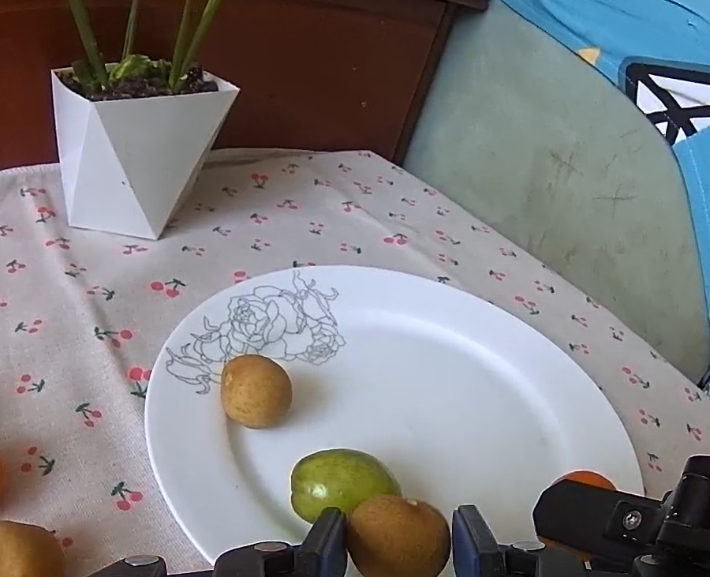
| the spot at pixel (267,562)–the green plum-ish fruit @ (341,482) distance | 82 millimeters |
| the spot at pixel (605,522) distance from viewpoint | 128 millimeters |
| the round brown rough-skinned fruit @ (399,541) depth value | 129 millimeters |
